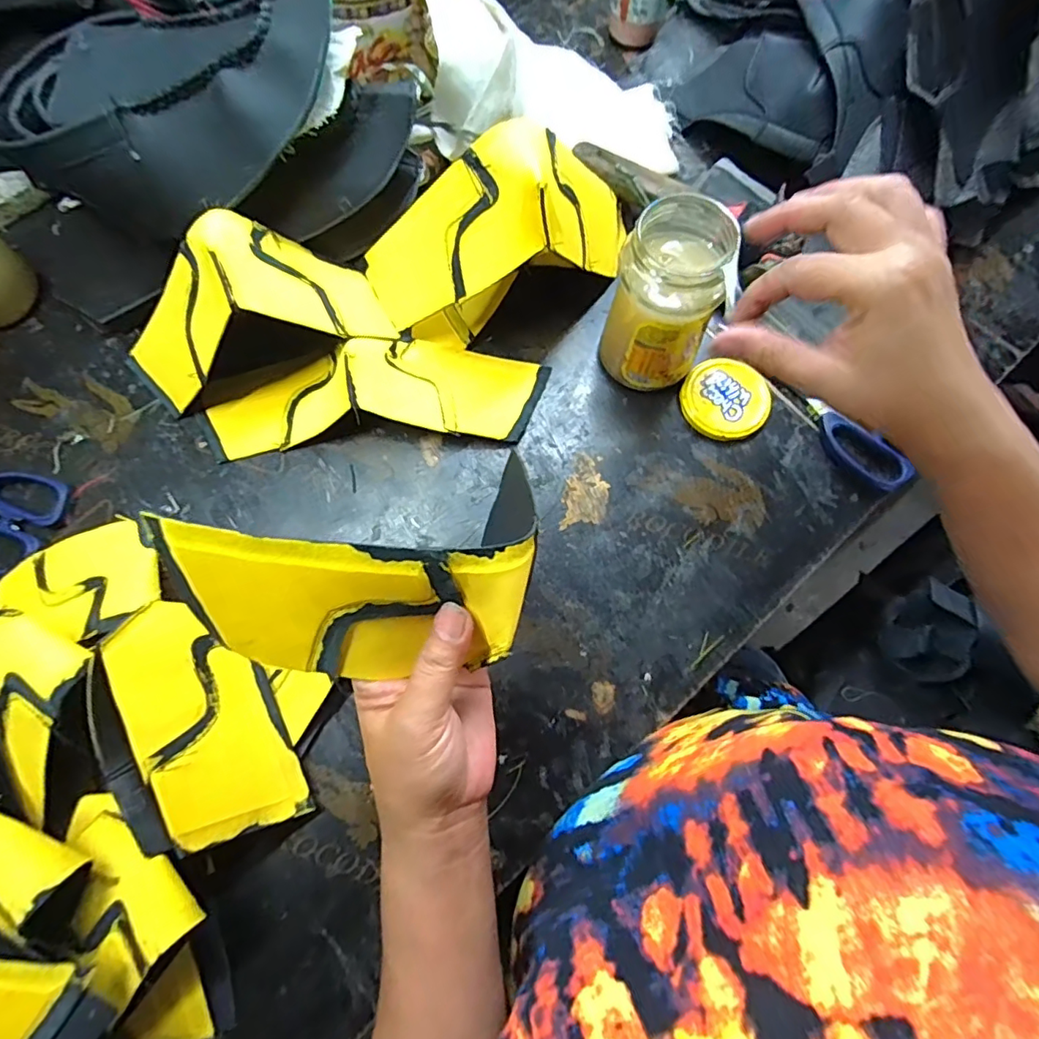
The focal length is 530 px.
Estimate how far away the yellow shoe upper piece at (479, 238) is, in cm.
41.6
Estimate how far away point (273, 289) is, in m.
0.373
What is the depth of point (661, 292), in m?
0.366
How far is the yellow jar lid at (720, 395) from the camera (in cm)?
44.4
